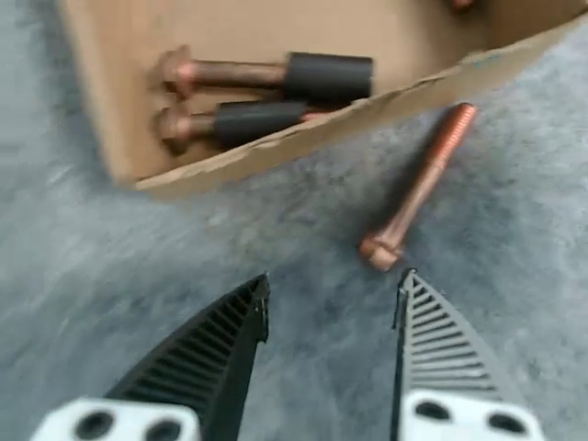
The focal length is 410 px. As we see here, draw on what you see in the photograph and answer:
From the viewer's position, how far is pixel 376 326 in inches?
6.94

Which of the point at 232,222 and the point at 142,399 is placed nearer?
the point at 142,399

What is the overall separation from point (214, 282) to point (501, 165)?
136mm

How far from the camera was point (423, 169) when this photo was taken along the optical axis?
0.18 m

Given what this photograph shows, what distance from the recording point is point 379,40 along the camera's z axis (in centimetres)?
19.2

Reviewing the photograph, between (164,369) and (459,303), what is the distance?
5.17 inches

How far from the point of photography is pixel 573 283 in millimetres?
175

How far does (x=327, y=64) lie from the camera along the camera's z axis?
0.582 ft

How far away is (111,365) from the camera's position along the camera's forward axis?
18.0 centimetres

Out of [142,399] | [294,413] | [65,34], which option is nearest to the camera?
[142,399]

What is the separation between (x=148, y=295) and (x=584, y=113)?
8.24 inches

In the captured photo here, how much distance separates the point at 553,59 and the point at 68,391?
0.26 meters

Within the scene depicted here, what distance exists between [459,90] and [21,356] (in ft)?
0.72

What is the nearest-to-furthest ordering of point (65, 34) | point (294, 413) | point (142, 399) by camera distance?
point (142, 399) < point (294, 413) < point (65, 34)

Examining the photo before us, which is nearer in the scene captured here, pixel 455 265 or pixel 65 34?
pixel 455 265

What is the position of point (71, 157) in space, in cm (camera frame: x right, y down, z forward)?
(-10.4, -2.9, 19.4)

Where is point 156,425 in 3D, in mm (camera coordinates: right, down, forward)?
(-24, 35, 72)

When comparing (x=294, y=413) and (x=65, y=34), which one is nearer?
(x=294, y=413)

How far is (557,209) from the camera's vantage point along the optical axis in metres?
0.18

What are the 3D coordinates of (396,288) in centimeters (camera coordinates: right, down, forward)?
(4.4, 2.9, 17.8)

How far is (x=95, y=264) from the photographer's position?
0.19 meters

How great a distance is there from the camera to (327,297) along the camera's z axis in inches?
7.05

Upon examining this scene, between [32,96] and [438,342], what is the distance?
0.685 feet
